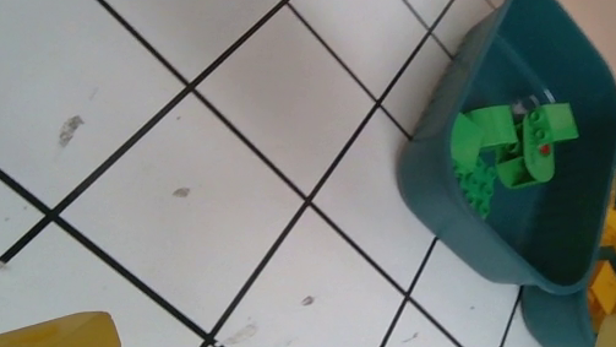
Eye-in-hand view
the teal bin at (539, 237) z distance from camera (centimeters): 40.5
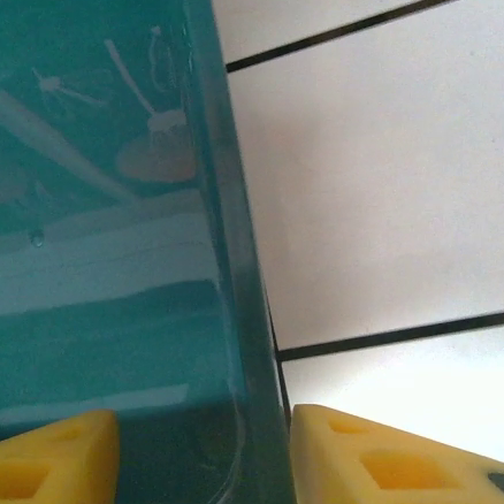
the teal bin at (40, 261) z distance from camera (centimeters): 16.7
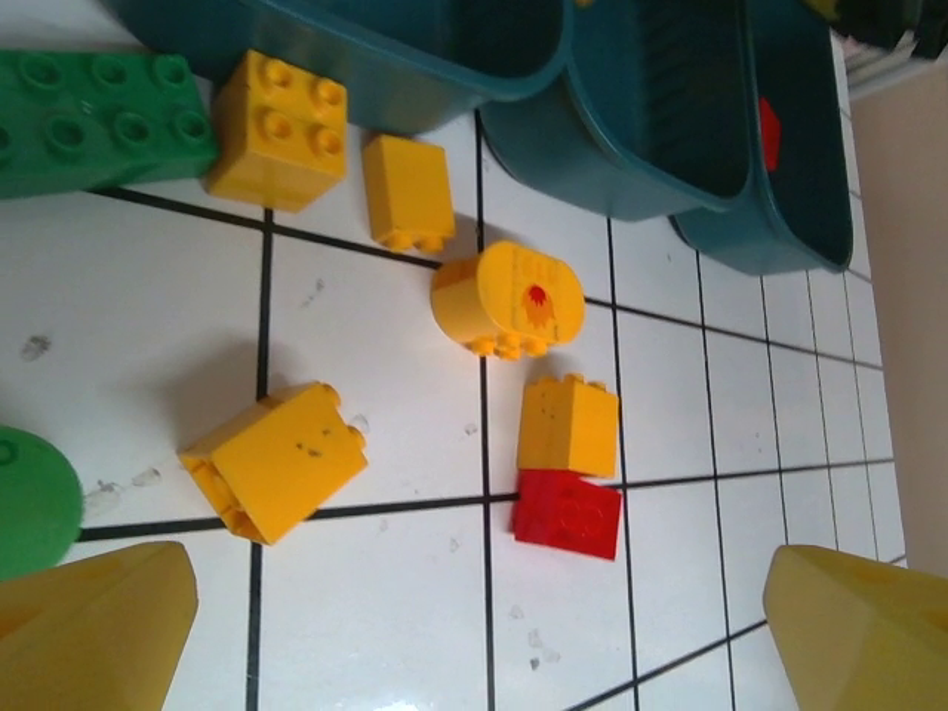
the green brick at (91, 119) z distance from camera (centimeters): 15.6
